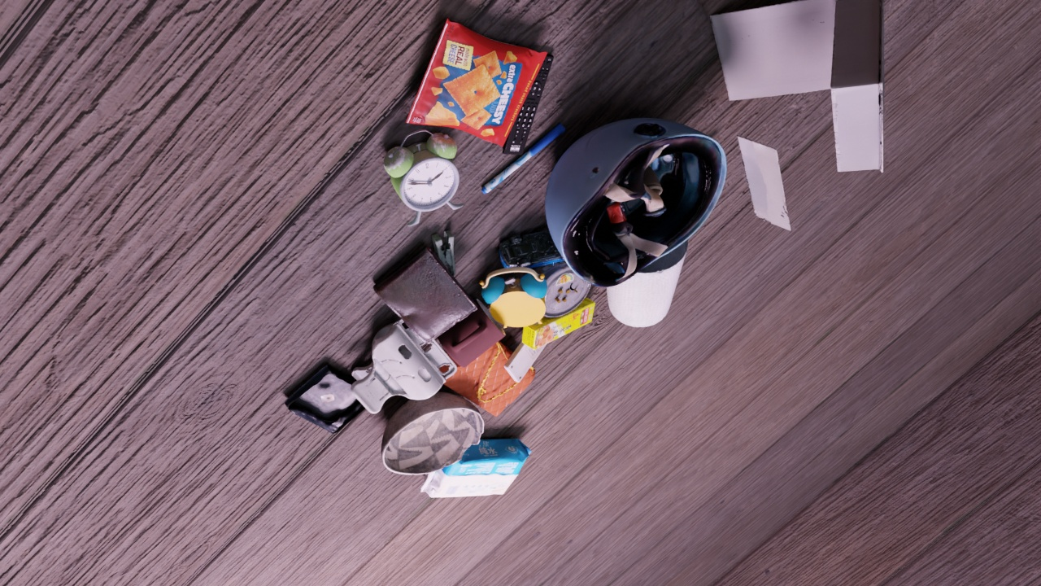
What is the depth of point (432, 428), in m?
1.21
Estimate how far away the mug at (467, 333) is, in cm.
113.9
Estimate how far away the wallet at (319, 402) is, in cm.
113.8
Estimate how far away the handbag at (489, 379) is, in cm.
126.0
